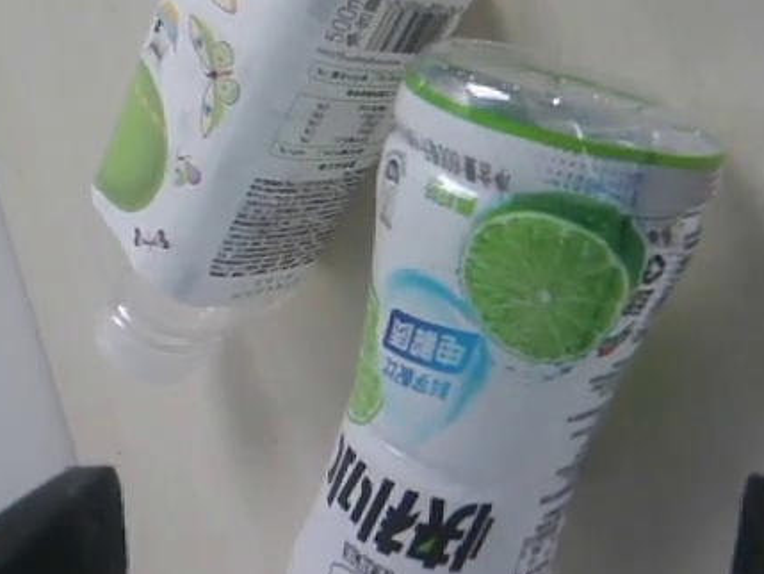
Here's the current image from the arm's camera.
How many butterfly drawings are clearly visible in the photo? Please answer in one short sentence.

There is one clearly visible butterfly drawing.

How far to the side of the end effector does the lime-label bottle at (488, 430) lie? Measure in millimeters. A rough figure will do. Leave out the unit. Positive means left.

-10

From the tips of the fingers, how far forward along the approach axis is the lime-label bottle at (488, 430)? Measure in millimeters. A rough figure will do. Leave out the unit.

60

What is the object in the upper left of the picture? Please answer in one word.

Bottle

Distance, please: fingertips to the white-label bottle at (259, 111). Measure in millimeters. A rough figure will do. Leave out the unit.

130

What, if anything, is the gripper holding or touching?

The gripper does not appear to be holding or touching anything.

